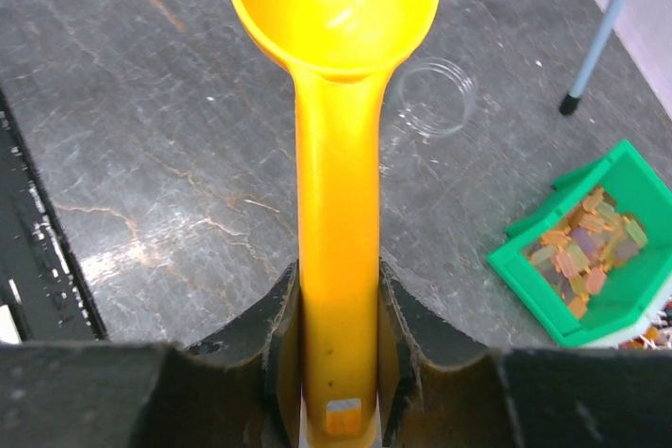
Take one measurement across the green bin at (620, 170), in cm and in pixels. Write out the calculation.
Physical span: about 18.6 cm
Edges: (529, 309), (668, 189)
Apparent span = sqrt((668 - 529)^2 + (309 - 189)^2) = 184 px
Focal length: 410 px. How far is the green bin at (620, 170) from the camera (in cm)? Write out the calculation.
Distance = focal length * physical span / apparent span = 410 * 18.6 / 184 = 41.4 cm
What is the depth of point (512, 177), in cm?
45.7
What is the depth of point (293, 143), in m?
0.406
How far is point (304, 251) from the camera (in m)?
0.112
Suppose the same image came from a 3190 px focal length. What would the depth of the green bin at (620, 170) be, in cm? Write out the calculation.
Distance = focal length * physical span / apparent span = 3190 * 18.6 / 184 = 322.5 cm
